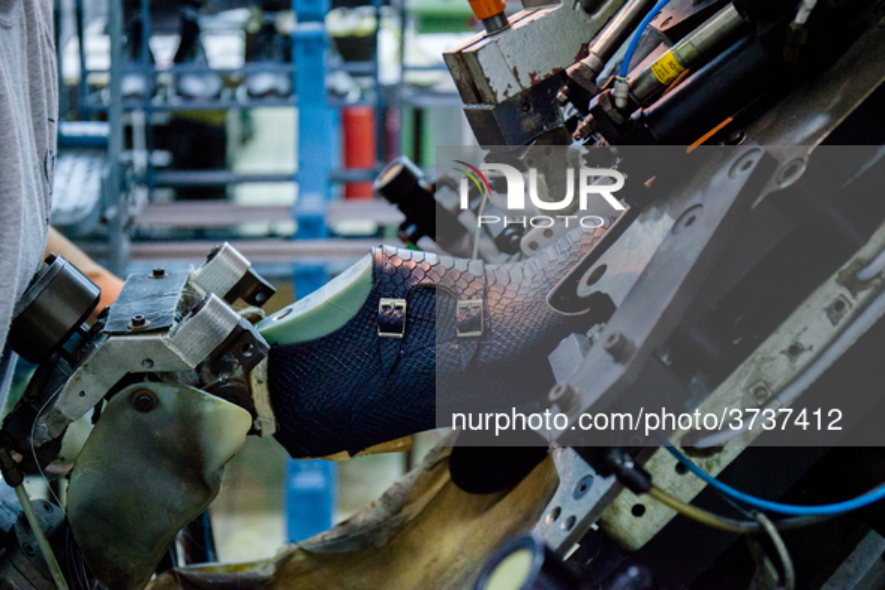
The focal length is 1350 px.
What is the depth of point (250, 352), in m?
0.91
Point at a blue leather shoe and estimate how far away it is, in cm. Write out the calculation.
Pixel: (415, 346)
Edges: (271, 394), (604, 232)
Size in the image = sqrt((604 - 271)^2 + (394 - 232)^2) = 370 px
Real size ≈ 26.0 cm
Distance from the camera = focal length * real size / size in the image = 1350 * 26.0 / 370 = 94.9 cm
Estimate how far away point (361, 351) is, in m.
0.94
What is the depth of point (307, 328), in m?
0.95
